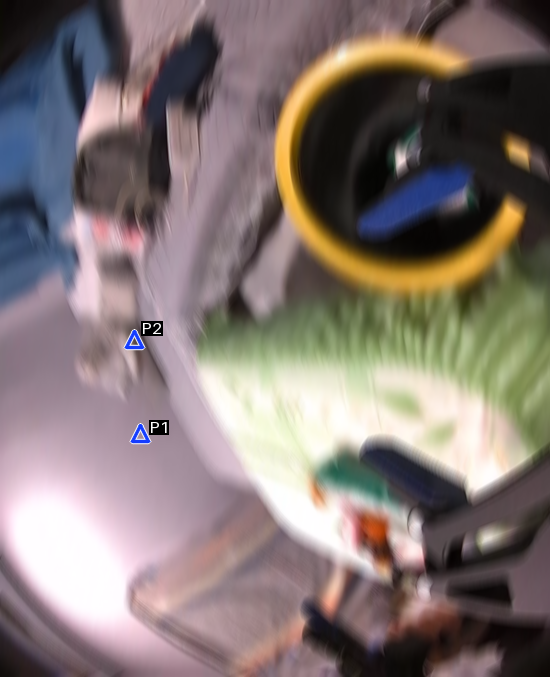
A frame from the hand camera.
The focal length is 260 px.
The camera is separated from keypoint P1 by 1.687 meters.
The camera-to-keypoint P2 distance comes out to 1.669 meters.
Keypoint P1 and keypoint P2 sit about 0.734 meters from each other.
